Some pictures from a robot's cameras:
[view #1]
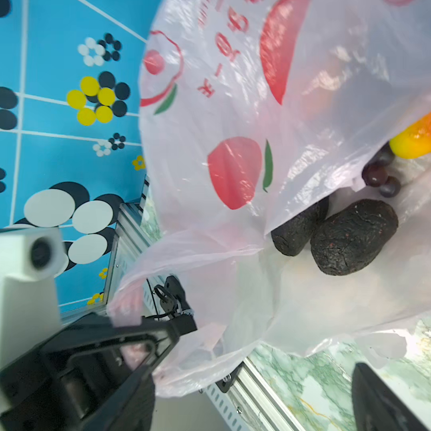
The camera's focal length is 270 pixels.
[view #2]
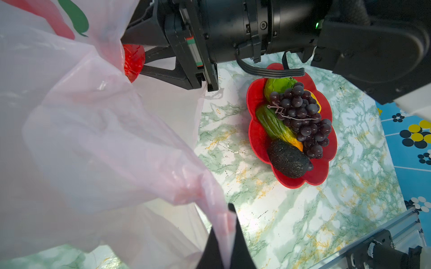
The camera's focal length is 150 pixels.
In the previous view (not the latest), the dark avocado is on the right.
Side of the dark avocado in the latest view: right.
